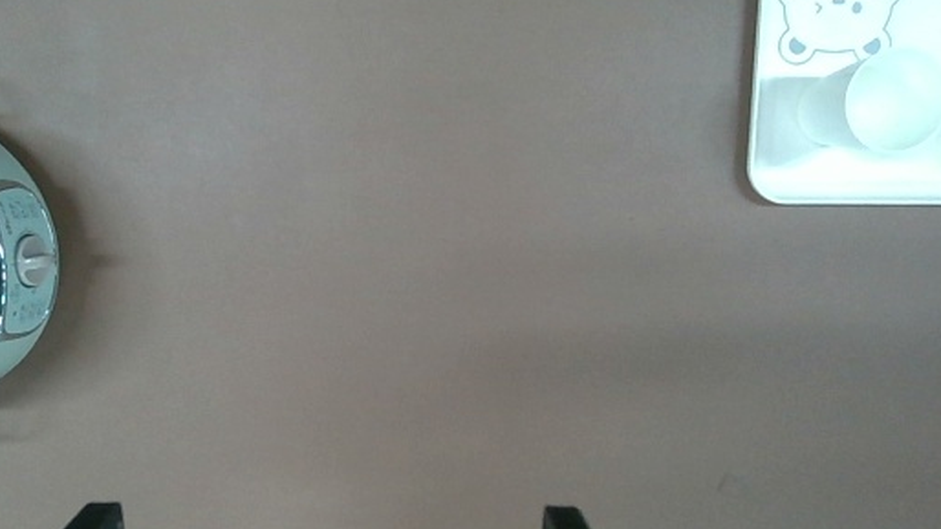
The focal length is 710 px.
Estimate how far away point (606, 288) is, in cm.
62.2
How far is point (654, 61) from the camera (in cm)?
59.5
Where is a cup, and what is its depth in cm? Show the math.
Pixel: (890, 99)
Endpoints: (858, 62), (897, 151)
Apparent size = sqrt((897 - 858)^2 + (151 - 62)^2) = 97 px
Physical size ≈ 7.2 cm
Depth = focal length * physical size / apparent size = 710 * 7.2 / 97 = 52.7 cm
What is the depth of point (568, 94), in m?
0.600
